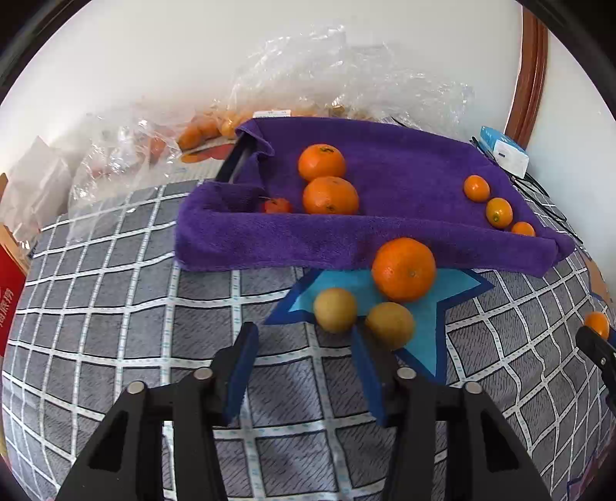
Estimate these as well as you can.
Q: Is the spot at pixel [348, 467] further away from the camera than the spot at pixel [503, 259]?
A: no
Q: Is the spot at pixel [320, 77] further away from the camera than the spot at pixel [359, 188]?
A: yes
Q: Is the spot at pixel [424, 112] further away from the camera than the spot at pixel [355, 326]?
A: yes
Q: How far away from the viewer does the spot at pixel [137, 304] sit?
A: around 5.2 inches
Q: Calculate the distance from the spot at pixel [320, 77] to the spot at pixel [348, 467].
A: around 17.8 inches
